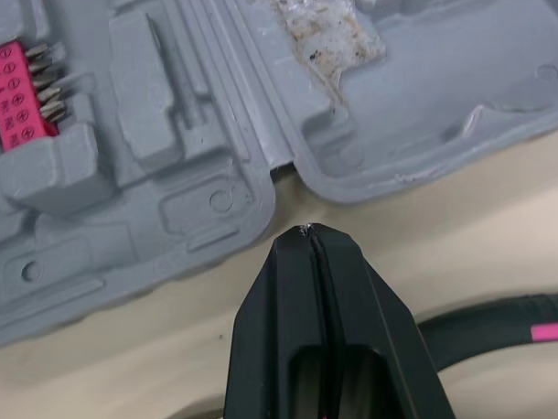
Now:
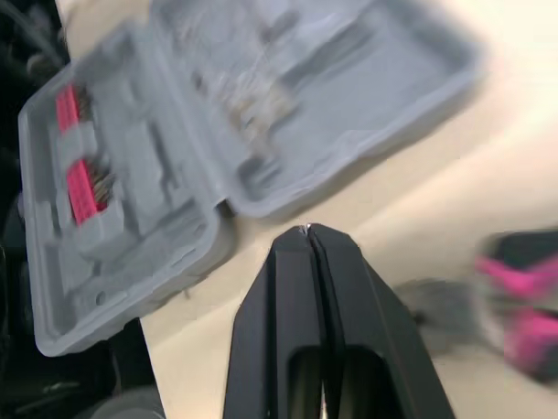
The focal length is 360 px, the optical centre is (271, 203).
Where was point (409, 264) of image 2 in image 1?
hidden
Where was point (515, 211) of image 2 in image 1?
hidden
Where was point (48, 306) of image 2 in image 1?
out of view
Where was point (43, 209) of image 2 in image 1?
out of view
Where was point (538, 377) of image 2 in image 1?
out of view
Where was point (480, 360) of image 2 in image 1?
out of view
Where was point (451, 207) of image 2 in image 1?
hidden
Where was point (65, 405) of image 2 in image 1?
out of view
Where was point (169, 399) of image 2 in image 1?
out of view
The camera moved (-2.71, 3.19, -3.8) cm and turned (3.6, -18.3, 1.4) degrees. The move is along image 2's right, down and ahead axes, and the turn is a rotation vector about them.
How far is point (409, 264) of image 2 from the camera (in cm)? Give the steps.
Match in image 1: hidden, so can't triangulate
Estimated depth ~ 14.5 cm
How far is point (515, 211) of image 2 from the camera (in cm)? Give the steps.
Match in image 1: hidden, so can't triangulate
Estimated depth ~ 13.7 cm
